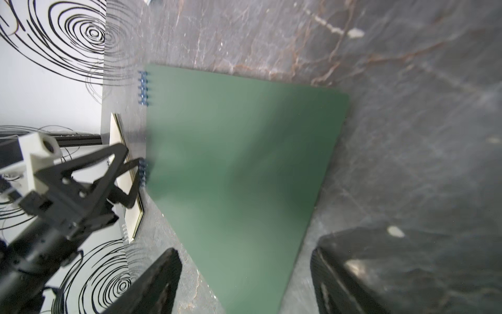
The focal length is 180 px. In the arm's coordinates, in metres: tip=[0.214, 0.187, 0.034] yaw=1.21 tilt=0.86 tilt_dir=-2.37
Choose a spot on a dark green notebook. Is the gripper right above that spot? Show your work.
Dark green notebook: at (230, 163)
Where the gripper would land: (276, 236)
Gap right in the image ≈ -0.044 m
Gap up in the image ≈ 0.040 m
Image right, in the arm's axes = (cos(yaw), sin(yaw)) = (cos(1.21), sin(1.21)) = (0.353, 0.936)
Image up, in the arm's axes = (-sin(yaw), cos(yaw)) = (-0.936, 0.353)
Move = gap right · image right + gap up · image up = -0.044 · (0.353, 0.936) + 0.040 · (-0.936, 0.353) = (-0.053, -0.027) m
Target = tip + move = (0.214, 0.187) + (-0.053, -0.027) = (0.161, 0.160) m
Distance to move = √((-0.053)² + (-0.027)²) = 0.059 m
Lined up (within 0.02 m)? 0.059 ≥ 0.02, so no
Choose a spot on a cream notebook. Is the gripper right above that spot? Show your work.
Cream notebook: at (134, 225)
Where the gripper would land: (276, 236)
Gap right in the image ≈ -0.380 m
Gap up in the image ≈ -0.135 m (as if seen from straight overhead; perspective puts the point's pixel above the landing spot)
Image right, in the arm's axes = (cos(yaw), sin(yaw)) = (cos(1.21), sin(1.21)) = (0.353, 0.936)
Image up, in the arm's axes = (-sin(yaw), cos(yaw)) = (-0.936, 0.353)
Move = gap right · image right + gap up · image up = -0.380 · (0.353, 0.936) + (-0.135) · (-0.936, 0.353) = (-0.008, -0.403) m
Target = tip + move = (0.214, 0.187) + (-0.008, -0.403) = (0.206, -0.216) m
Distance to move = √((-0.008)² + (-0.403)²) = 0.403 m
Lined up (within 0.02 m)? 0.403 ≥ 0.02, so no
